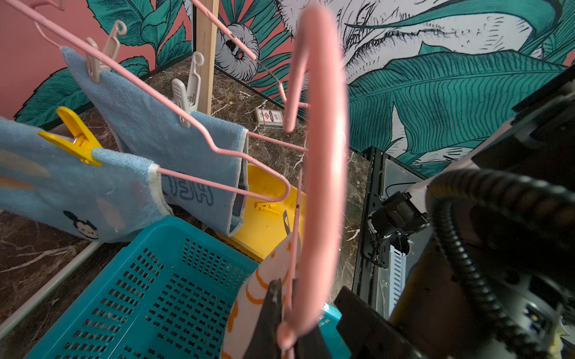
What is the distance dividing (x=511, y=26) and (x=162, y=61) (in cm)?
91.2

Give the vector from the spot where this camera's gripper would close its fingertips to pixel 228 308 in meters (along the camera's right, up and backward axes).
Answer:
(-0.092, -0.162, -0.244)

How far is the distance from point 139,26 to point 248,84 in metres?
0.351

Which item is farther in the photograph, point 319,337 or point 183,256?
point 183,256

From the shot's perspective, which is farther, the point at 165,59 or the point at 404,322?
the point at 165,59

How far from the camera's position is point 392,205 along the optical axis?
0.450 m

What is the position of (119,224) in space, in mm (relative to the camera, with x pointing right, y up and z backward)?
(-205, -60, -252)

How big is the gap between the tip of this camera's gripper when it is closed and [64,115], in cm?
19.6

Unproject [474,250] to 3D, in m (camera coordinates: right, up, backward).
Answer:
(0.096, -0.036, -0.101)

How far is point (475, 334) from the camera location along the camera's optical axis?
0.087 metres

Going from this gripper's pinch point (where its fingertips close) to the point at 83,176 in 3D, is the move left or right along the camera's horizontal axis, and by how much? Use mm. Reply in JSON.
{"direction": "left", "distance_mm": 203}

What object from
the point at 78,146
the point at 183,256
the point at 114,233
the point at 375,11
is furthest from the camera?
the point at 375,11

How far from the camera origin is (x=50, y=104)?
428 mm

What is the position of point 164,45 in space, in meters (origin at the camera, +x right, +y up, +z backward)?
(-0.363, 0.371, -0.621)

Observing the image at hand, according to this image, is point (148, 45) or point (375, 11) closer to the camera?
point (375, 11)

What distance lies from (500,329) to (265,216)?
39.2cm

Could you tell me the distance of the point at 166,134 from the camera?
26.4 centimetres

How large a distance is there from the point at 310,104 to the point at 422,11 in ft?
2.133

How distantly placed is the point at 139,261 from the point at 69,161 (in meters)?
0.150

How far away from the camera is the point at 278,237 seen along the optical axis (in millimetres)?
435

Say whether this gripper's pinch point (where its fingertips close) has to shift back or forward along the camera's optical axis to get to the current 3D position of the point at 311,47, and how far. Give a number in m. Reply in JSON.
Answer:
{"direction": "back", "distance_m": 0.050}

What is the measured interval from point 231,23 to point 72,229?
2.214 ft

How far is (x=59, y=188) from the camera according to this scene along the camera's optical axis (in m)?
0.223

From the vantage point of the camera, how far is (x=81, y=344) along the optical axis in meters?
0.227

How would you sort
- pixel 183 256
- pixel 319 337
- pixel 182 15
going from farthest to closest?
pixel 182 15, pixel 183 256, pixel 319 337

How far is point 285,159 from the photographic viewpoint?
0.573 metres

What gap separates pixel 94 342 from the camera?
244 mm
